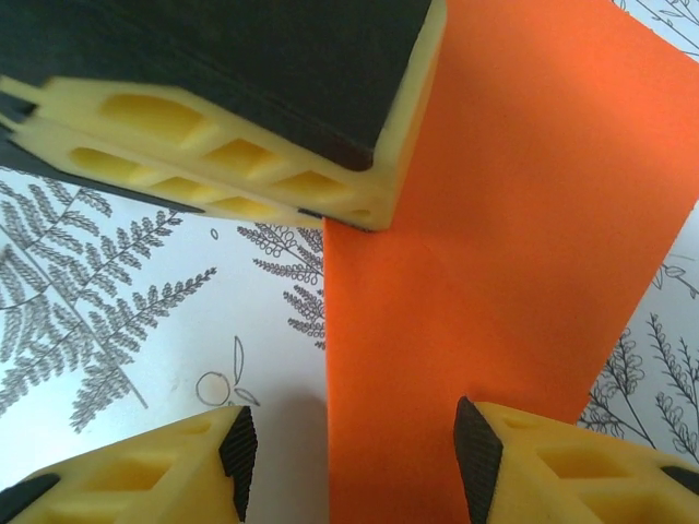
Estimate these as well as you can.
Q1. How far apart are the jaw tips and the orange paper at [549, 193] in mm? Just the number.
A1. 85

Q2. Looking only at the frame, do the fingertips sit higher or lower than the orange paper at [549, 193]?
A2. lower

